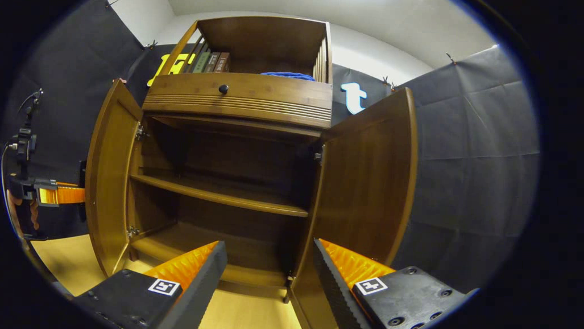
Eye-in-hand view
The camera's distance to the brown wooden shoe cabinet at pixel (239, 102) comes out to 422 mm.
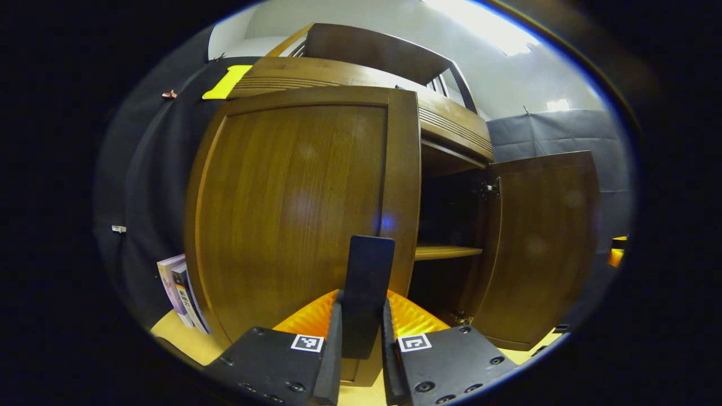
The camera's distance to the spot at pixel (227, 267) comes out to 154 mm.
